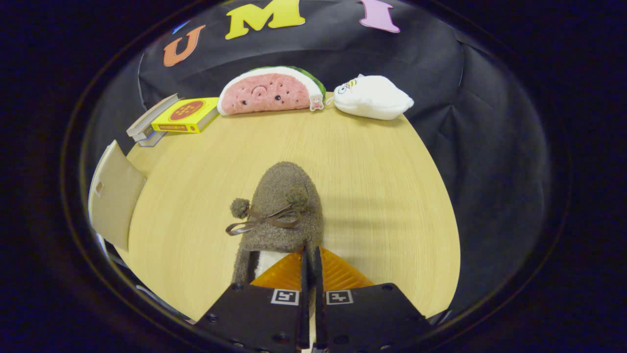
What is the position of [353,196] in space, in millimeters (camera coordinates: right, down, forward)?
(54, 32, 237)

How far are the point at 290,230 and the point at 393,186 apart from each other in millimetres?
199

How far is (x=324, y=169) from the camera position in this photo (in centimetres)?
27.1

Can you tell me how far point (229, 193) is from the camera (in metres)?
0.22

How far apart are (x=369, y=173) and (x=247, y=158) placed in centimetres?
22.9

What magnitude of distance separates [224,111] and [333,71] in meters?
0.46

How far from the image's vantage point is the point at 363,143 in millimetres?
327

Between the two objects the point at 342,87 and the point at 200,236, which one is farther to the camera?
the point at 342,87

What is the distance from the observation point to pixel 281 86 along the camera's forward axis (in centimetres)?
30.9

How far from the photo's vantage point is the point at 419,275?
0.478 feet

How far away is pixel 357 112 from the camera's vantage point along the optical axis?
34.8 centimetres

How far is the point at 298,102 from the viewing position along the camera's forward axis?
1.156ft

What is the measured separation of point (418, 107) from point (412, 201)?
2.039ft

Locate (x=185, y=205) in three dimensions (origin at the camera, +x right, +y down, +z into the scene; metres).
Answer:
(-0.229, 0.052, 0.194)

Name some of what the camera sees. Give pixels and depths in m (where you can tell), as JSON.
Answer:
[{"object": "thin brown ribbon bow", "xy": [264, 220], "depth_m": 0.146}, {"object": "watermelon-slice plush", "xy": [269, 91], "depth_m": 0.319}, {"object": "round pale wooden worktop", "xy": [382, 162], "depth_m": 0.293}, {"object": "beige flat panel", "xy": [115, 193]}, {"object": "white plush", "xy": [372, 99], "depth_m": 0.306}, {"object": "brown fuzzy fleece slipper-shoe", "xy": [283, 206]}]

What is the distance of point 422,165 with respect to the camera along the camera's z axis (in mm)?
295

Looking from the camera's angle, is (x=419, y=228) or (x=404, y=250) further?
(x=419, y=228)
